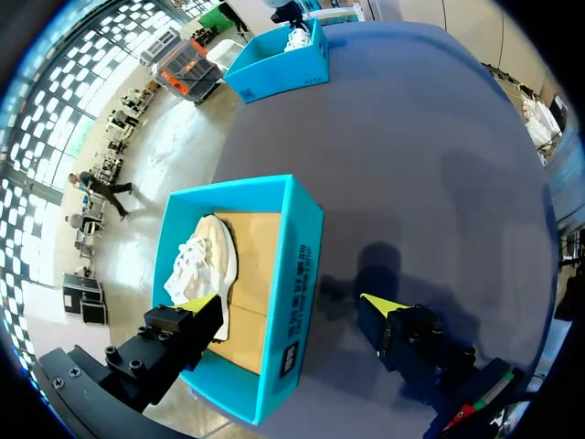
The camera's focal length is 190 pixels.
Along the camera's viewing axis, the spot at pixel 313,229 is 31 centimetres out.
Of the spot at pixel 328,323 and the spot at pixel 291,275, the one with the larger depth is the spot at pixel 328,323.
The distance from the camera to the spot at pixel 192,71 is 198 centimetres.
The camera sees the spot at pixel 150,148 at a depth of 315 centimetres.
